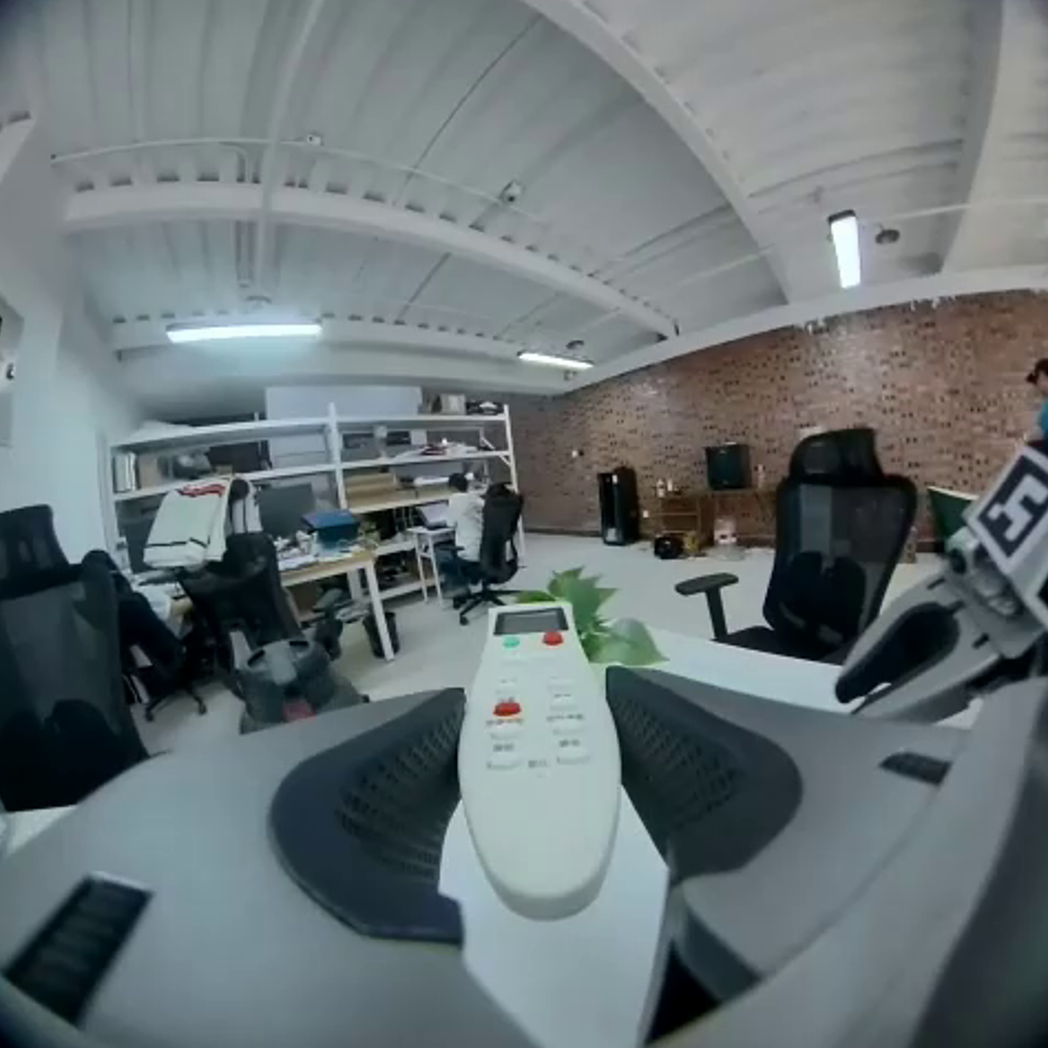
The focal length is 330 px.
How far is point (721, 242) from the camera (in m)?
2.122
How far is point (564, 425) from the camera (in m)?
5.534
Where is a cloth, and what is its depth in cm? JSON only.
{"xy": [467, 507], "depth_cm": 267.3}
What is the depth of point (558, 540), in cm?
545.8
